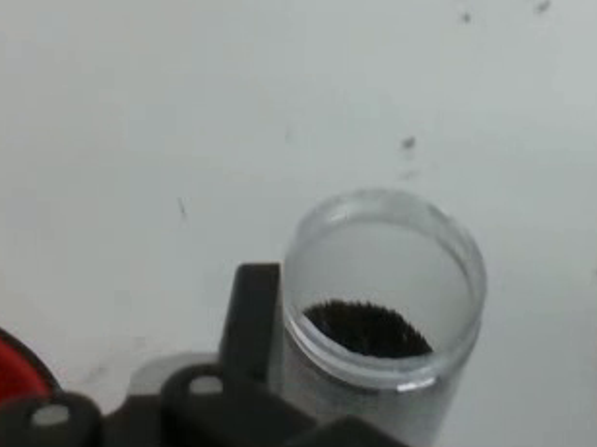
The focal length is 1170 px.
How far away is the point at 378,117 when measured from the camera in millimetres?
604

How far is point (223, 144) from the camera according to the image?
588mm

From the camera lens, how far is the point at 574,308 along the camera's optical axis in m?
0.546

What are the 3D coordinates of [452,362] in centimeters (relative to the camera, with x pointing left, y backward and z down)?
(-4.5, -34.5, 4.1)

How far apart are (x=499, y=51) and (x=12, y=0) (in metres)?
0.264

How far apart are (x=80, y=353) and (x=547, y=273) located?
0.219m

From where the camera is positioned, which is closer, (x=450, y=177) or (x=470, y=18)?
(x=450, y=177)

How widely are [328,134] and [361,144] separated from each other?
1.8 centimetres

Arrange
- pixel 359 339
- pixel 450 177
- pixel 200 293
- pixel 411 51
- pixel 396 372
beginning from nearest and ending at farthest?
pixel 396 372 < pixel 359 339 < pixel 200 293 < pixel 450 177 < pixel 411 51

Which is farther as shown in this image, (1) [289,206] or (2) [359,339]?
(1) [289,206]

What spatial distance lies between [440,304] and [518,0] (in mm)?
315

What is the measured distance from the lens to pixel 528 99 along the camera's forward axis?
0.616m

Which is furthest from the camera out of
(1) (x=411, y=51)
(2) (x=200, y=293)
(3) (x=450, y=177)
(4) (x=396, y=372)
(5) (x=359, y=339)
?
(1) (x=411, y=51)

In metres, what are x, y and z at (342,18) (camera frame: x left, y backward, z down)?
(-0.024, -0.641, -0.114)

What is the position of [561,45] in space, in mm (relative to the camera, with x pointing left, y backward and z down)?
(-145, -640, -99)

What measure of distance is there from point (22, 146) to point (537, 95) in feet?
0.876

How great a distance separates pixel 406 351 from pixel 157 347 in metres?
0.149

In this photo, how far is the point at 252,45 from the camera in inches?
24.65

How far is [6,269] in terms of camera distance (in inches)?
21.33

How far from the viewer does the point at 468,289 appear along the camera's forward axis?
364 millimetres

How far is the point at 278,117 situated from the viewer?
1.968ft

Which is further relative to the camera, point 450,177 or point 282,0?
point 282,0

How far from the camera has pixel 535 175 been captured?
1.930 feet
